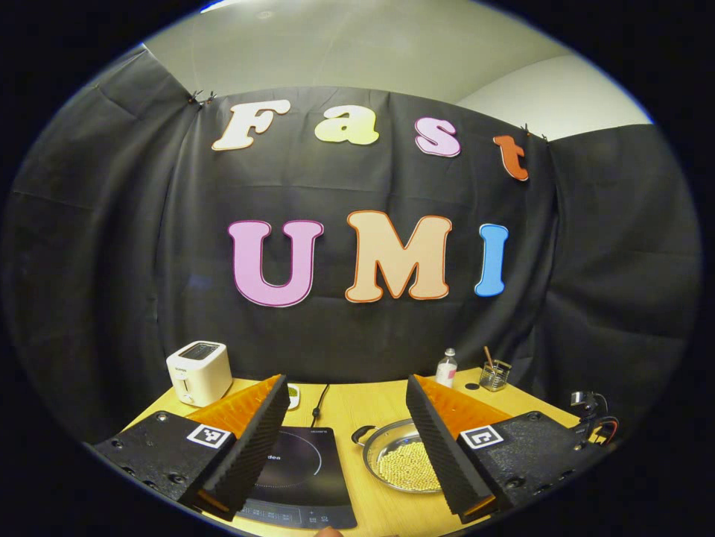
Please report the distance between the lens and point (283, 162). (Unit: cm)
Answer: Approx. 70.6 centimetres.
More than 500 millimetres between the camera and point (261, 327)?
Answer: Yes.
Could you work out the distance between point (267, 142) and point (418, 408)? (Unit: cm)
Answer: Approx. 92.2 centimetres.
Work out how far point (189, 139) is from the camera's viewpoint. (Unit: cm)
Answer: Approx. 67.6 centimetres.
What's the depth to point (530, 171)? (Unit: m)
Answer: Approx. 0.775 metres.
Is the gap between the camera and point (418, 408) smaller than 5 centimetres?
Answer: No.
